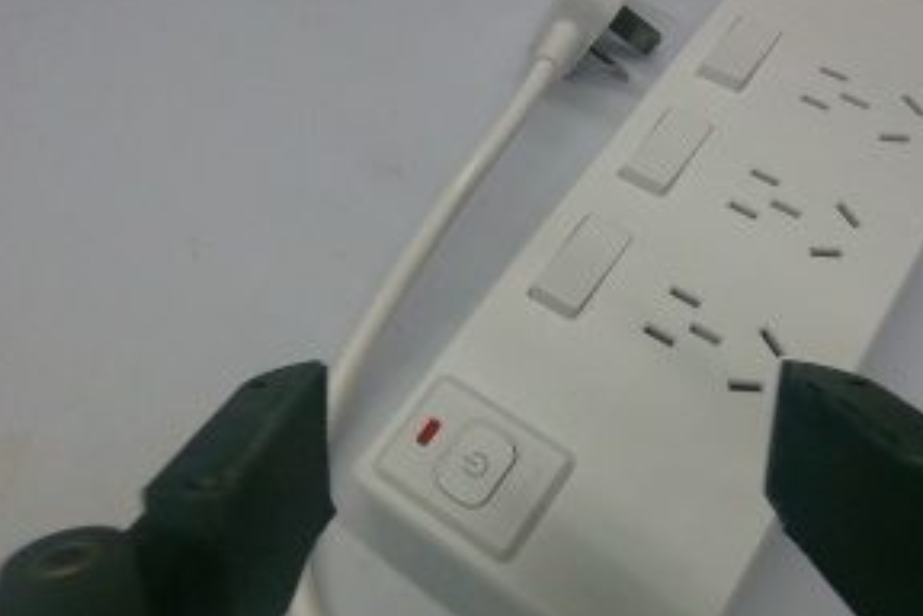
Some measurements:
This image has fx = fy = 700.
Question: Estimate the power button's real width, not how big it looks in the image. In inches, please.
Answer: 0.7 inches

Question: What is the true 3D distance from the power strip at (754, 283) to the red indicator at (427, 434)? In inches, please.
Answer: 3.5 inches

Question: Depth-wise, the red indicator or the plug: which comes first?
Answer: the red indicator

